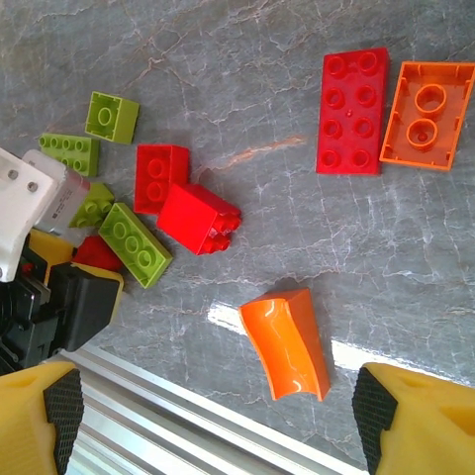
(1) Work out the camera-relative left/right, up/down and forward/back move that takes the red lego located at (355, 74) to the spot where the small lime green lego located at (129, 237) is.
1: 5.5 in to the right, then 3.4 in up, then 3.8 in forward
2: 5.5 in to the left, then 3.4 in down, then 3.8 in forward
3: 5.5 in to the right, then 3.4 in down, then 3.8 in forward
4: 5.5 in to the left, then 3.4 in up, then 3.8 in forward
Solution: 2
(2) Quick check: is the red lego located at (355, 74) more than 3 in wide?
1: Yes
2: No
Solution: 2
